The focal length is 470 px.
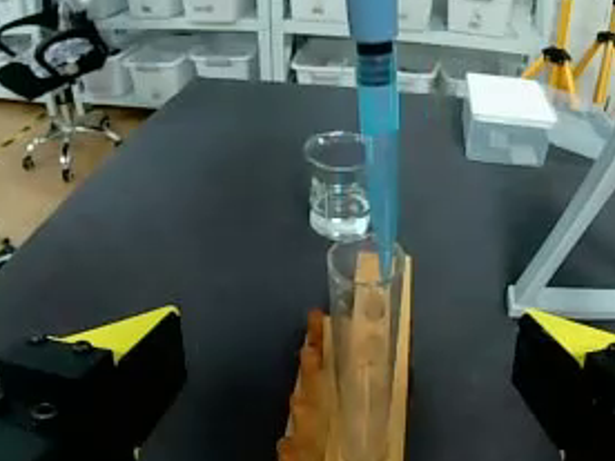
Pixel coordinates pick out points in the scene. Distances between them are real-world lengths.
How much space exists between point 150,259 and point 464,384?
290mm

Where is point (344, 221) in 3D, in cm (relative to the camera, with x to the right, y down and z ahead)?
(3.3, -0.8, 42.3)

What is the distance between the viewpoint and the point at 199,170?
0.536 m

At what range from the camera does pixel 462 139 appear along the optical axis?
22.75 inches

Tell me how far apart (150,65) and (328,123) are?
1695 mm

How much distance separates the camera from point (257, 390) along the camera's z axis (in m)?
0.318

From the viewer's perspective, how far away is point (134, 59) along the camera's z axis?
207.0cm

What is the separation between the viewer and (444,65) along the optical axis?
2.000m

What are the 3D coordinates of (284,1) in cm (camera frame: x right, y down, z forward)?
(-11.2, -94.4, 178.6)

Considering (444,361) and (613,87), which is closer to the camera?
(444,361)

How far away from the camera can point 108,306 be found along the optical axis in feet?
1.241

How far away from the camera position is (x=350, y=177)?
0.392 metres

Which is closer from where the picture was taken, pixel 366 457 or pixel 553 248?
pixel 366 457

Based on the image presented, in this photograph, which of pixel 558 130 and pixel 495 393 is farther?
pixel 558 130

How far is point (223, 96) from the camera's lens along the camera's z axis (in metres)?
0.693

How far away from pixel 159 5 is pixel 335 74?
2.823 feet

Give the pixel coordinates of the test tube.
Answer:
(366,366)

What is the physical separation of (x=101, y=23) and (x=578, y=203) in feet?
7.403
